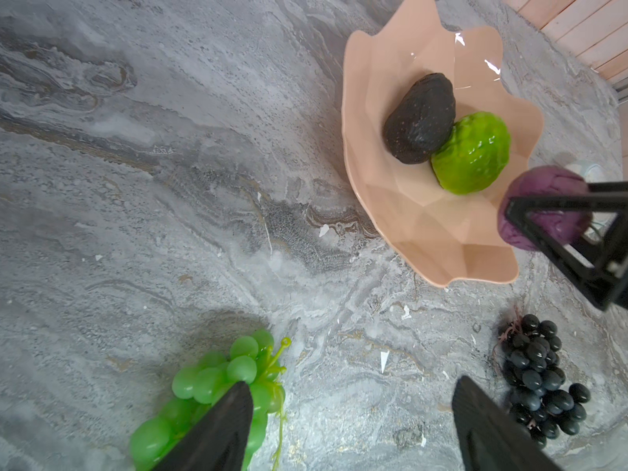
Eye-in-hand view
The fruit bowl @ (436, 226) is the destination. Which way should the purple ball @ (544, 180) be pushed: left or right?
left
Say left or right: where is the bright green bumpy ball @ (470, 161) relative to the gripper in the picture?
right
Suppose the purple ball @ (544, 180) doesn't move. Would the fruit bowl @ (436, 226) have to travel farther from the camera or closer to the camera to reach it?
closer
